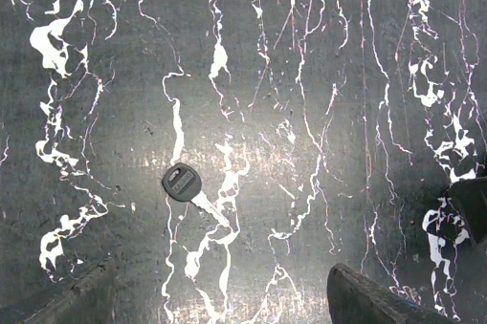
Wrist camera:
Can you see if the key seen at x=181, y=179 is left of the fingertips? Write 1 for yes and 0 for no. 1
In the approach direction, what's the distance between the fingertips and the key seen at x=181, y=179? 0.147 m
